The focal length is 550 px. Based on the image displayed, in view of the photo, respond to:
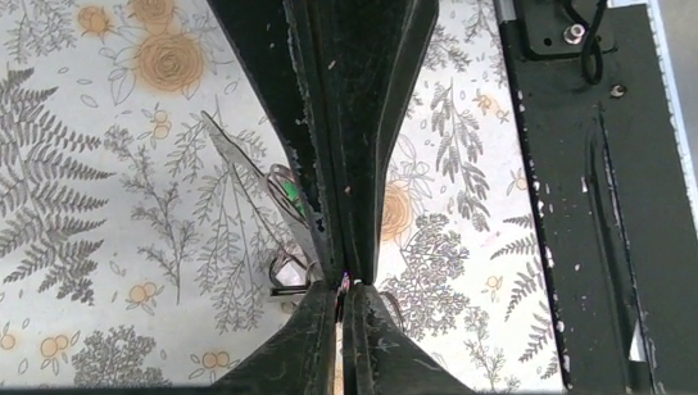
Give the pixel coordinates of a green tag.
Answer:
(288, 189)

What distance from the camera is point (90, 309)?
337 mm

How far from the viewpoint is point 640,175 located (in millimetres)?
403

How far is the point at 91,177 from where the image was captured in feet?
1.155

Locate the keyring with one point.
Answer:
(246, 162)

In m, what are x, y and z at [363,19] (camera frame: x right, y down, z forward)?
(0.003, -0.030, 0.095)

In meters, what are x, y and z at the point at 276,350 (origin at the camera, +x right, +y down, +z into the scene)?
(-0.012, 0.026, 0.092)

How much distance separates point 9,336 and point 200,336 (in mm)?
113

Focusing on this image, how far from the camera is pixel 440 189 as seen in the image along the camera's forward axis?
383 millimetres

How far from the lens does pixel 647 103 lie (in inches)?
16.27

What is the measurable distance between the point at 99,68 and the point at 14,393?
0.374m

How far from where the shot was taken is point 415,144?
0.385 metres

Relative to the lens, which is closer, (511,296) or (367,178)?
(367,178)

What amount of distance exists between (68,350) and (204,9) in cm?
23.8

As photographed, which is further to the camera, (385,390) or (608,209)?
(608,209)

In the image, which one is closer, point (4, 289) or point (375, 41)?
point (375, 41)

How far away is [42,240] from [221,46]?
169 millimetres

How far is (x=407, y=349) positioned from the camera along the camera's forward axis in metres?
0.092

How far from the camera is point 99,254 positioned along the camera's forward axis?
0.344 meters
